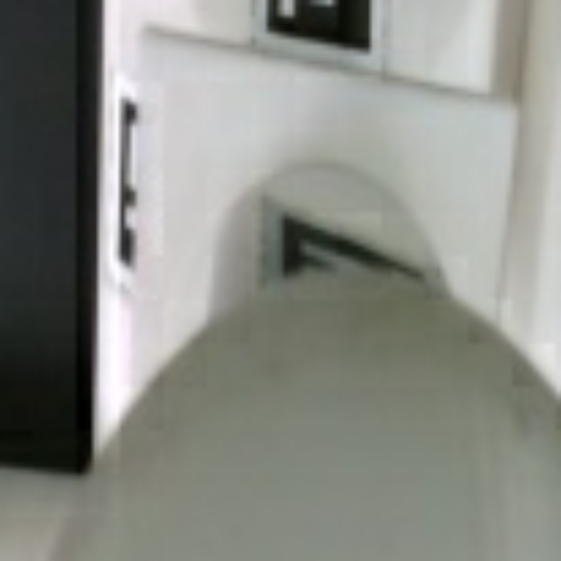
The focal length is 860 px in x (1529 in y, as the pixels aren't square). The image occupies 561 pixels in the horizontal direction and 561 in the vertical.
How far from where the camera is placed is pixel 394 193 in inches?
5.07

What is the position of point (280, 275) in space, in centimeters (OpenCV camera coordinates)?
(0.0, 0.0, 13.0)

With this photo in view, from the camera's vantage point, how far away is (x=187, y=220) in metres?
0.129

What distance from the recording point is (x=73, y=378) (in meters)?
0.201

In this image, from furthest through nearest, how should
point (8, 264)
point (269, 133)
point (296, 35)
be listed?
point (8, 264) > point (296, 35) > point (269, 133)

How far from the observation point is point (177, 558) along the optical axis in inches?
2.49

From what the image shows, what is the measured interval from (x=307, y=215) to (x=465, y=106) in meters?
0.025

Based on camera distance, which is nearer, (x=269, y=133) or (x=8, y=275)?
(x=269, y=133)

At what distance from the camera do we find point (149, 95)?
0.414 feet

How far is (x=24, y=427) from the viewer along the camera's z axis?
20.3 cm

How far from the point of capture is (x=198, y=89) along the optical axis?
4.95 inches

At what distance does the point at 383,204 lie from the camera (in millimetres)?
128

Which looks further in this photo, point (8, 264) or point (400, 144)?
point (8, 264)

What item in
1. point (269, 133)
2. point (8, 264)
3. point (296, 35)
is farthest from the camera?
point (8, 264)

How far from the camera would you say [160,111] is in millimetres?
126

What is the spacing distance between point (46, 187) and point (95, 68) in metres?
0.019

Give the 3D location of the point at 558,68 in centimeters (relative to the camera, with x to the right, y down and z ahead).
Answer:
(5.2, -2.2, 15.8)

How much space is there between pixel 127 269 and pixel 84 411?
3.0 centimetres

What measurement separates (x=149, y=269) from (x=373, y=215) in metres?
0.034

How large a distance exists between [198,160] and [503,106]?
4.6 cm

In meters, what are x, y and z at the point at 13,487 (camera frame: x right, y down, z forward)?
(-0.060, 0.026, 0.199)

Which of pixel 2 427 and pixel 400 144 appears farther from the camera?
pixel 2 427

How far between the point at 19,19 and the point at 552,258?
0.372 feet
